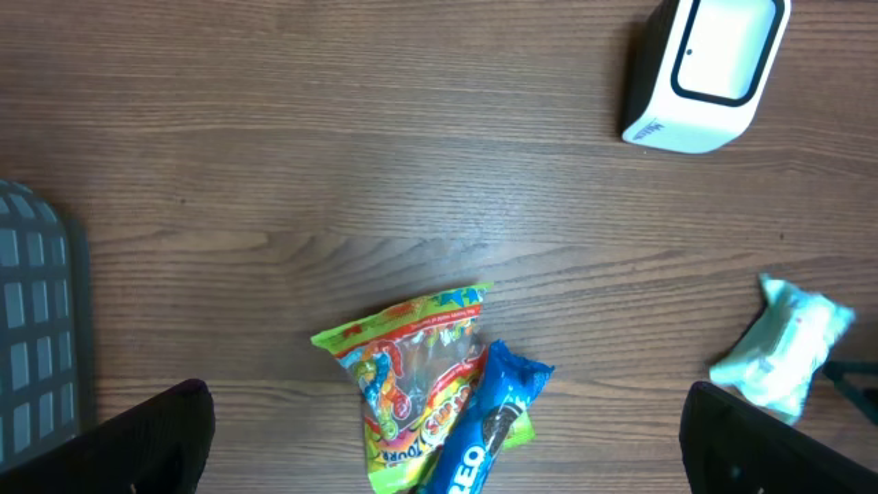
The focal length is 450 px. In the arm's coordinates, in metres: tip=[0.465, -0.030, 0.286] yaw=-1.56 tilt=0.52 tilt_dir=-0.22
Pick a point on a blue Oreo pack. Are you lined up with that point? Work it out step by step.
Blue Oreo pack: pixel (516, 376)
Going straight down, the gripper lands at: (398, 308)
Gap right in the picture ≈ 0.090 m
Gap up in the picture ≈ -0.052 m
Picture right, in the arm's axes = (cos(yaw), sin(yaw)) = (cos(-1.56), sin(-1.56)) = (0.011, -1.000)
Picture up, in the arm's axes = (-sin(yaw), cos(yaw)) = (1.000, 0.011)
Move = gap right · picture right + gap up · picture up = 0.090 · (0.011, -1.000) + (-0.052) · (1.000, 0.011) = (-0.051, -0.091) m
Goal = tip + move = (0.465, -0.030) + (-0.051, -0.091) = (0.414, -0.121) m
Distance to move = √((-0.051)² + (-0.091)²) = 0.104 m
Lined up (within 0.02 m)? 0.104 ≥ 0.02, so no
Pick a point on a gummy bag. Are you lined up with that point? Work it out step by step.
Gummy bag: pixel (409, 351)
Going straight down, the gripper lands at: (398, 308)
Gap right in the picture ≈ 0.008 m
Gap up in the picture ≈ -0.031 m
Picture right, in the arm's axes = (cos(yaw), sin(yaw)) = (cos(-1.56), sin(-1.56)) = (0.011, -1.000)
Picture up, in the arm's axes = (-sin(yaw), cos(yaw)) = (1.000, 0.011)
Move = gap right · picture right + gap up · picture up = 0.008 · (0.011, -1.000) + (-0.031) · (1.000, 0.011) = (-0.031, -0.008) m
Goal = tip + move = (0.465, -0.030) + (-0.031, -0.008) = (0.434, -0.038) m
Distance to move = √((-0.031)² + (-0.008)²) = 0.032 m
Lined up (within 0.02 m)? 0.032 ≥ 0.02, so no
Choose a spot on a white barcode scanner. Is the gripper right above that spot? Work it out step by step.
White barcode scanner: pixel (711, 39)
Going straight down, the gripper lands at: (398, 308)
Gap right in the picture ≈ 0.234 m
Gap up in the picture ≈ 0.208 m
Picture right, in the arm's axes = (cos(yaw), sin(yaw)) = (cos(-1.56), sin(-1.56)) = (0.011, -1.000)
Picture up, in the arm's axes = (-sin(yaw), cos(yaw)) = (1.000, 0.011)
Move = gap right · picture right + gap up · picture up = 0.234 · (0.011, -1.000) + 0.208 · (1.000, 0.011) = (0.211, -0.232) m
Goal = tip + move = (0.465, -0.030) + (0.211, -0.232) = (0.676, -0.262) m
Distance to move = √(0.211² + (-0.232)²) = 0.314 m
Lined up (within 0.02 m)? 0.314 ≥ 0.02, so no
